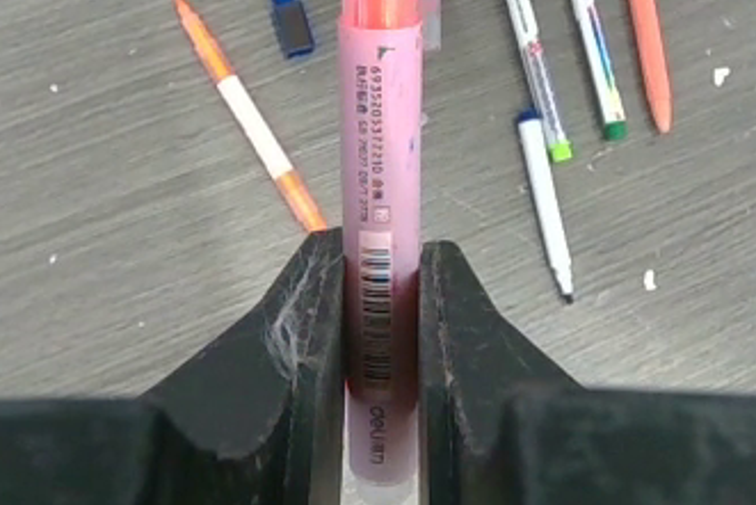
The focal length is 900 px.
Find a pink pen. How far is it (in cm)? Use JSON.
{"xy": [378, 30], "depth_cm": 11.0}
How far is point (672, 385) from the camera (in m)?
0.40
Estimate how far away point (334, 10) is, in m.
0.41
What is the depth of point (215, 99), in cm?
39.3
